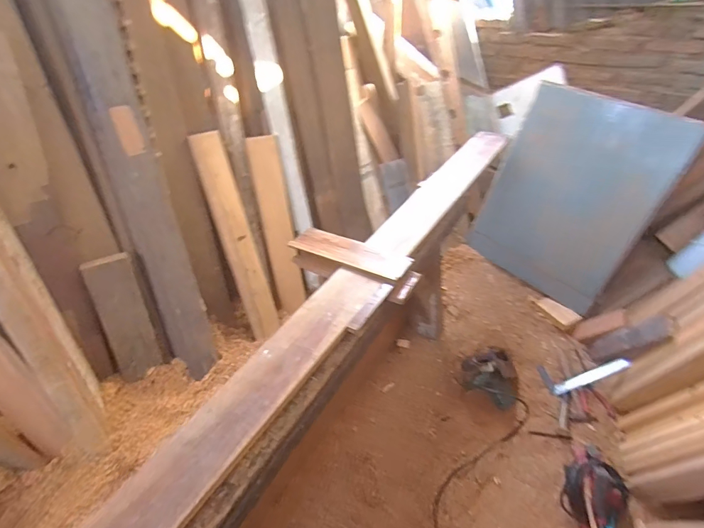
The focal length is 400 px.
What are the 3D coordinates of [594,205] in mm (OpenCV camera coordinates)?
(1000, -242, 1648)

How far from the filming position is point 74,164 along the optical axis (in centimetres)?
109.6

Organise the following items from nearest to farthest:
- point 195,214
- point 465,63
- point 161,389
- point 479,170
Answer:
point 161,389
point 195,214
point 479,170
point 465,63

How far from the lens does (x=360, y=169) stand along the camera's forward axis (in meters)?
1.70

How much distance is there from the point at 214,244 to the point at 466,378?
3.534ft

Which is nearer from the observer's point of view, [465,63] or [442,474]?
[442,474]

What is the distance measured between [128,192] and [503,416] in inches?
56.58

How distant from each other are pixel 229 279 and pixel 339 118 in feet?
2.53

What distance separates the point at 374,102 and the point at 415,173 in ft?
1.24

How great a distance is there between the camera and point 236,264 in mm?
1466

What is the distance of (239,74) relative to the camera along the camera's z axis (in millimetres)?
1438

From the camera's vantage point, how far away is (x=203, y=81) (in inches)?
54.00

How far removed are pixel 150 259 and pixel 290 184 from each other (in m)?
0.59

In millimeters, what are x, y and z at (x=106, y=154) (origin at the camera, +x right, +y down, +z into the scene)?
(-686, -307, 1120)

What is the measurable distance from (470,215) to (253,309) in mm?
1174

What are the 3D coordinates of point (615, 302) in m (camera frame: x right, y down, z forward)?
(1.047, 0.154, 1.577)

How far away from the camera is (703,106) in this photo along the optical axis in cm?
143.4

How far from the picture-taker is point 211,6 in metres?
1.33

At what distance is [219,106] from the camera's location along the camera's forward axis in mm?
1414

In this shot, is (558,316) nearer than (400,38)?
Yes

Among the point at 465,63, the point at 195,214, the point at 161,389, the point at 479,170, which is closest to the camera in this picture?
the point at 161,389

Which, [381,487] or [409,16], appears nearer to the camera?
[381,487]

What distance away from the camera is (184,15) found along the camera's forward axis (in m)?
1.29
